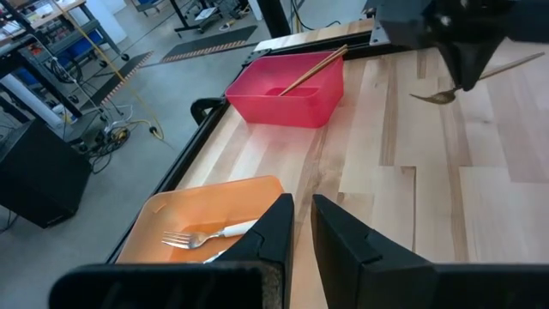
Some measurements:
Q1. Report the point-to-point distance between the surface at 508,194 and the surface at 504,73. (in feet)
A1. 0.7

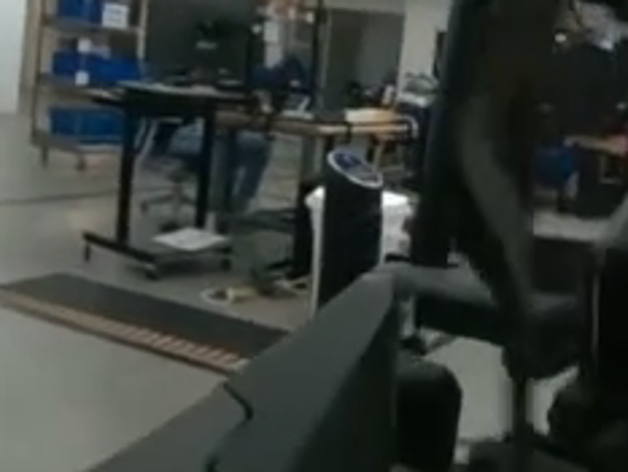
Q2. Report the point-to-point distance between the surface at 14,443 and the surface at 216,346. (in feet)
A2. 3.3

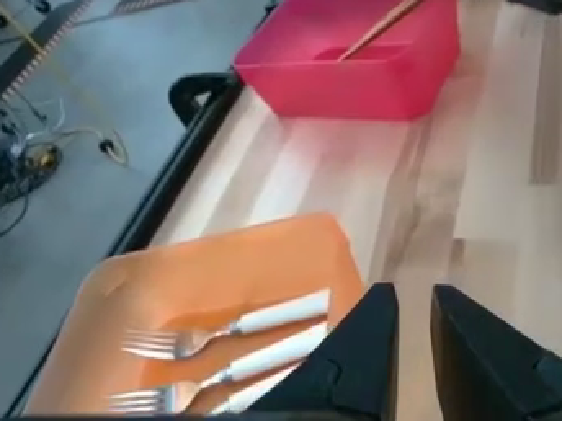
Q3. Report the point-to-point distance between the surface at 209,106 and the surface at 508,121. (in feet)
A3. 1.0

